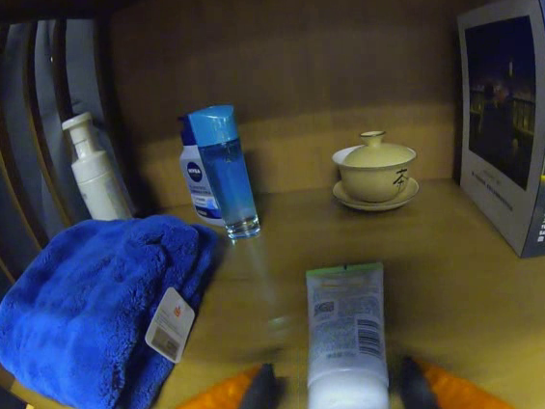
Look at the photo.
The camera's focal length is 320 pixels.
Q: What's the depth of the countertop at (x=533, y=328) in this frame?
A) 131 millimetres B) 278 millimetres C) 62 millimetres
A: A
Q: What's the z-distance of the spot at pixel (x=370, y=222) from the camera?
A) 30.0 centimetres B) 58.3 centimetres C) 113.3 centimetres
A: A
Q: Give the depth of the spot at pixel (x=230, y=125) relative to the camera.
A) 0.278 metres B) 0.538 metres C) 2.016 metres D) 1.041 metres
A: A
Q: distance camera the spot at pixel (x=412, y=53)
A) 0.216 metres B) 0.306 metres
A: B
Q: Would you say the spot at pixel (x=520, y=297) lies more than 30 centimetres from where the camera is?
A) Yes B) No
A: B
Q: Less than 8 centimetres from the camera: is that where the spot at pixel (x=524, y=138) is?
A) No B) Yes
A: A
